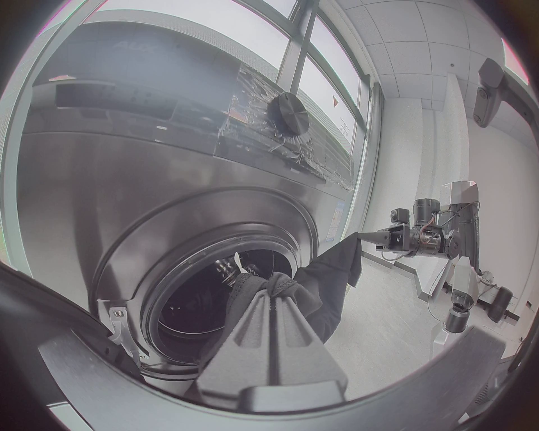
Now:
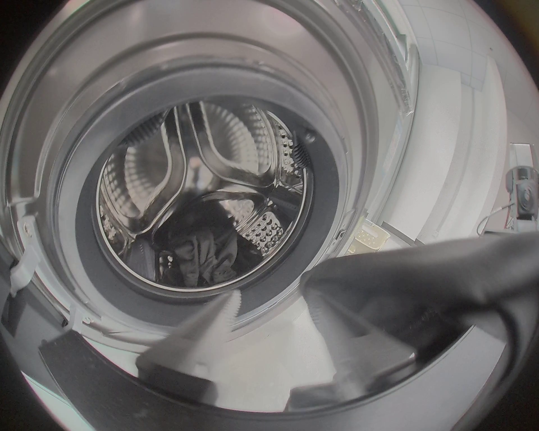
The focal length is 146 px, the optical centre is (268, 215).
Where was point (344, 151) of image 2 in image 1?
[287, 251]
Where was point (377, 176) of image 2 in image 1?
[320, 247]
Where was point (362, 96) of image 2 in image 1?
[296, 219]
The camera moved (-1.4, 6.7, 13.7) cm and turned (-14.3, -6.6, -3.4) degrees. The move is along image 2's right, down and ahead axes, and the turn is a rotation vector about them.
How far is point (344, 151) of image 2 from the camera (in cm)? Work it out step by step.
Same point in image 1: (287, 251)
Lens distortion: too large to triangulate
Depth by eye ≈ 13.2 cm
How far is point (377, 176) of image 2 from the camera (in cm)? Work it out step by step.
Same point in image 1: (320, 247)
Lens distortion: too large to triangulate
Depth by eye ≈ 20.6 cm
